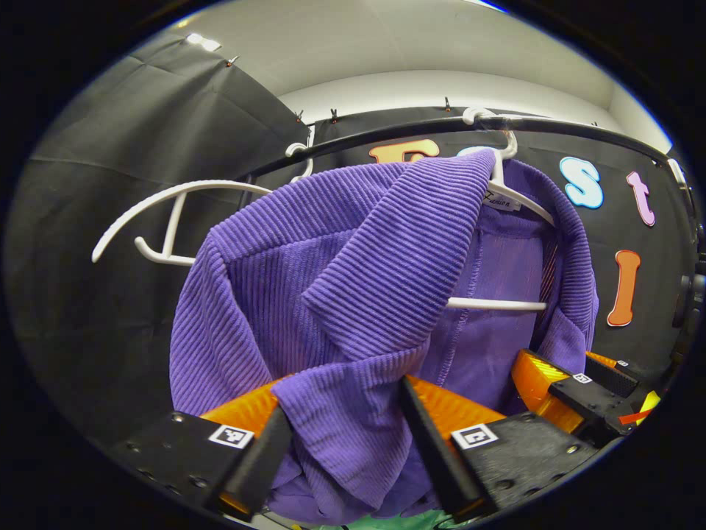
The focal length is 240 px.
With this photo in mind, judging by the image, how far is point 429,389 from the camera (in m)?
0.100

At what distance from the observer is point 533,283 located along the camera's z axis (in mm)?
162

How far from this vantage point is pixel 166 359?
39.8 centimetres

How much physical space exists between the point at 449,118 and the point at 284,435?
0.923ft

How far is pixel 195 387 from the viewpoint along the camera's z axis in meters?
0.096

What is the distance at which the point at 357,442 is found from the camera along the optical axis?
9.3 centimetres

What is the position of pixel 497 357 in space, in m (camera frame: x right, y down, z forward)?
(0.123, 0.088, 0.158)

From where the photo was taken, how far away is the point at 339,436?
91mm

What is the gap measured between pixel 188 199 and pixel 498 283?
2.109 ft

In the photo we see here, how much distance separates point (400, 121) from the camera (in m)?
0.795

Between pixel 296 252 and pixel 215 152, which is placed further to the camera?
pixel 215 152

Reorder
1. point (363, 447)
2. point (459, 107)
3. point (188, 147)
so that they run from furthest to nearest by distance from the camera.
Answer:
point (459, 107)
point (188, 147)
point (363, 447)

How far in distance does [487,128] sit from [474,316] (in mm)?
186

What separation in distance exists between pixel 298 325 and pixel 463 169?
134mm

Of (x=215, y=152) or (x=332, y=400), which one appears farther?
(x=215, y=152)

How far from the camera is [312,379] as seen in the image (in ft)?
0.316

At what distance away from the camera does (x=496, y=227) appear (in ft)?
0.535

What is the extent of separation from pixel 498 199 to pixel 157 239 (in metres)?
0.607

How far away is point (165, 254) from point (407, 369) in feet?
0.602

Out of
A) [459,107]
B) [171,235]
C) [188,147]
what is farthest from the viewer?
[459,107]

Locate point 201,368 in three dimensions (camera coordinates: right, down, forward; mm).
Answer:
(-86, 66, 101)

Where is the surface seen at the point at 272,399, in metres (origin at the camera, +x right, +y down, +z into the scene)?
(-0.038, 0.072, 0.090)

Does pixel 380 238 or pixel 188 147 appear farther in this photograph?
pixel 188 147
